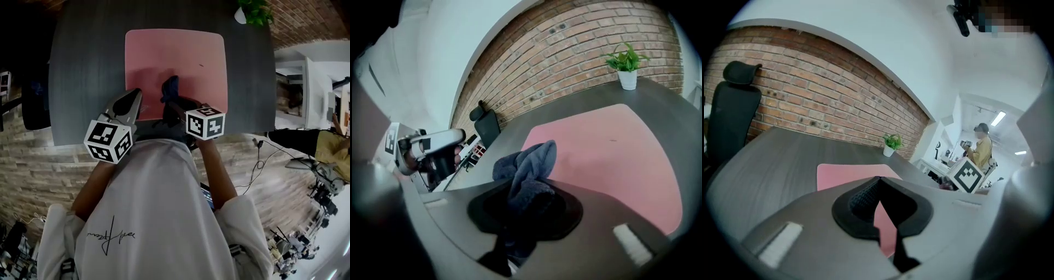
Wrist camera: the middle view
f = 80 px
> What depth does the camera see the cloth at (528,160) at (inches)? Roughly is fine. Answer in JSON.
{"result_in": 4}
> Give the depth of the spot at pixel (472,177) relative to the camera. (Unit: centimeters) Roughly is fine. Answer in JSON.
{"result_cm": 40}
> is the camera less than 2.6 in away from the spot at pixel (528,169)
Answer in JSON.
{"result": false}
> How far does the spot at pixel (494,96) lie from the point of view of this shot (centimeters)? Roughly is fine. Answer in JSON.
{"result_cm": 78}
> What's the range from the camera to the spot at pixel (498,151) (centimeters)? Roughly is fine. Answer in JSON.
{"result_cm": 47}
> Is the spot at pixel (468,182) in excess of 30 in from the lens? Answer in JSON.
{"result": false}
